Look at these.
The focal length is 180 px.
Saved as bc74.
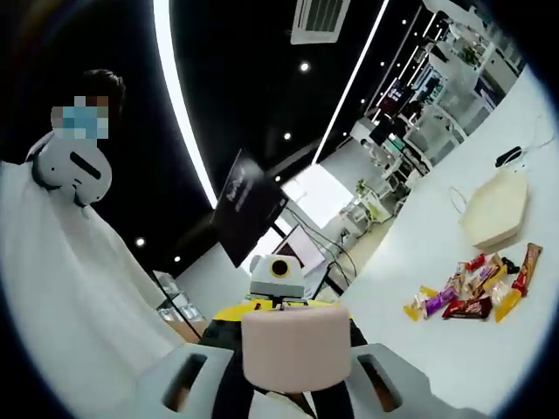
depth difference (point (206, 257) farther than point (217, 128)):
1.9 meters.
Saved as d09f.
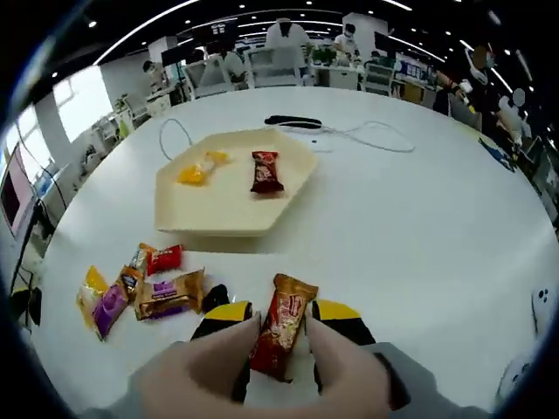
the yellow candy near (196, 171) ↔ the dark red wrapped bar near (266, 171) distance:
0.1 meters.
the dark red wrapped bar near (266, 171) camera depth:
0.2 meters.
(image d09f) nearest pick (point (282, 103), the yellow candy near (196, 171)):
The yellow candy near (196, 171).
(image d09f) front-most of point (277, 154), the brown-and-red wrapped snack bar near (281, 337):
The brown-and-red wrapped snack bar near (281, 337).
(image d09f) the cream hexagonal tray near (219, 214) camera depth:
0.2 meters.
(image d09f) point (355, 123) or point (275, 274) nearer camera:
Point (275, 274).
